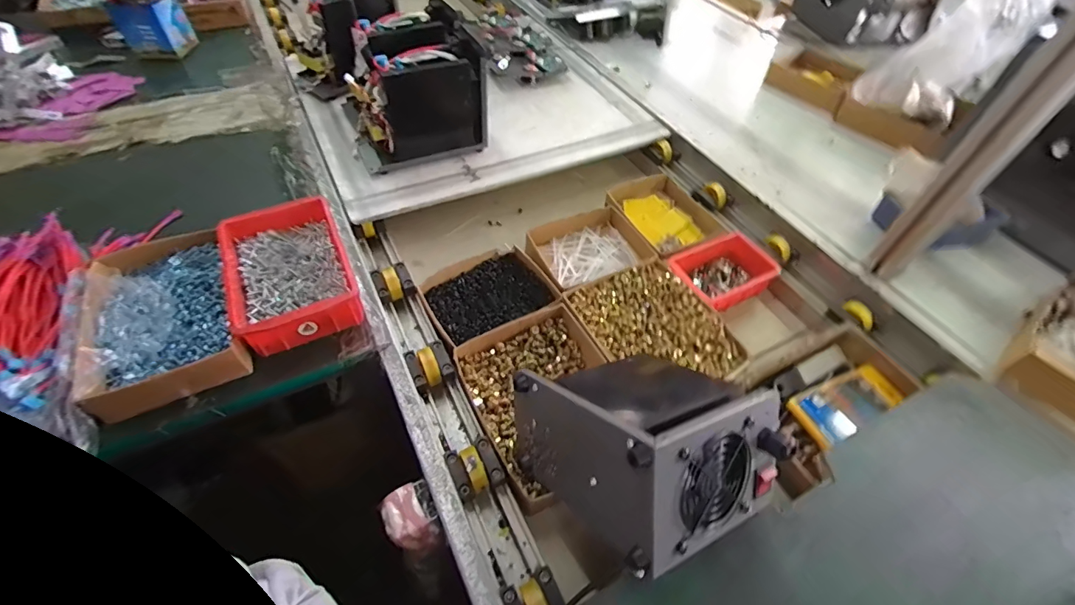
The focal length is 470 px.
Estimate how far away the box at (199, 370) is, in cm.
54.5
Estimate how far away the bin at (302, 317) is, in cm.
59.0
